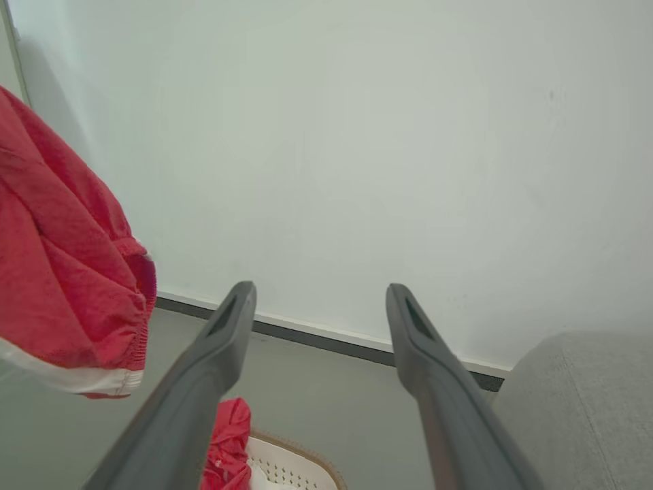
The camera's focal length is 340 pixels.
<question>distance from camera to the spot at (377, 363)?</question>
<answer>0.80 m</answer>
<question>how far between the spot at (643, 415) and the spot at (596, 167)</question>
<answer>0.40 m</answer>
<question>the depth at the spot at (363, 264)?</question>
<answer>0.72 m</answer>
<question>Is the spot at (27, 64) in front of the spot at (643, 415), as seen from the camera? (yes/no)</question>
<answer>no</answer>
